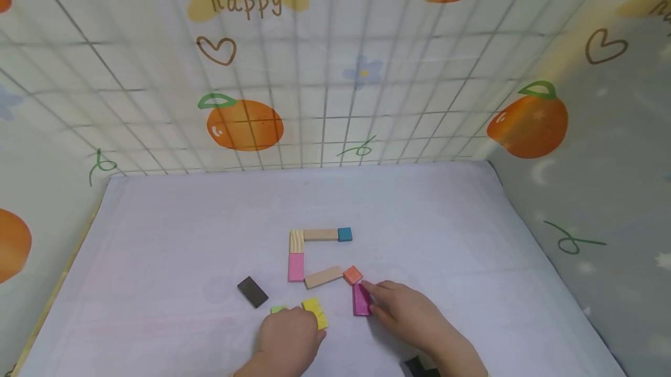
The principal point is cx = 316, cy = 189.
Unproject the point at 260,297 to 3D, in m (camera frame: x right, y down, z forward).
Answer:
(-0.107, 0.229, 0.496)

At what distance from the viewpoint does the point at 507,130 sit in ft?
1.967

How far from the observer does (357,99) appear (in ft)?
1.638

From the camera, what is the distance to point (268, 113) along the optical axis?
1.718 ft

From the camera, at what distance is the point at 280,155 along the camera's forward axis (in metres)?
0.648

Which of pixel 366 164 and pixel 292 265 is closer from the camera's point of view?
pixel 292 265

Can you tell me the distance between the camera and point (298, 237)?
56.4 cm

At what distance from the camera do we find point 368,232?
1.878 ft

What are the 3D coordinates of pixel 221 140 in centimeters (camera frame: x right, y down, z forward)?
(-21.1, -12.0, 58.1)

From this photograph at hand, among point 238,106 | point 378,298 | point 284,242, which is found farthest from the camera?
point 284,242

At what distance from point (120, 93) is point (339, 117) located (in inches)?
15.86

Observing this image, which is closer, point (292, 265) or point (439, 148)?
point (292, 265)

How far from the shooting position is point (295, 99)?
495 millimetres

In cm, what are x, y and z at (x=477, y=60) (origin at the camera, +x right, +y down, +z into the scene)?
(27.5, -24.2, 44.2)

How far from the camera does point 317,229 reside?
57.4 centimetres

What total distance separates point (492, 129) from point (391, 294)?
19.69 inches

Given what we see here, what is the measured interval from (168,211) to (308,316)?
0.424 m

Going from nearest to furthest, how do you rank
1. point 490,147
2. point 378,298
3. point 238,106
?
point 378,298 < point 238,106 < point 490,147

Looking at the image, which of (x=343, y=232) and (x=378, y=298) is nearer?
(x=378, y=298)

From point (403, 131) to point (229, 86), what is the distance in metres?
0.380

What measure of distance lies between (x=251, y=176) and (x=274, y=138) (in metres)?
0.152

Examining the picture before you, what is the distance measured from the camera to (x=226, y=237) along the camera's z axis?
1.854 feet

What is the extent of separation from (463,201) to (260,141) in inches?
19.92
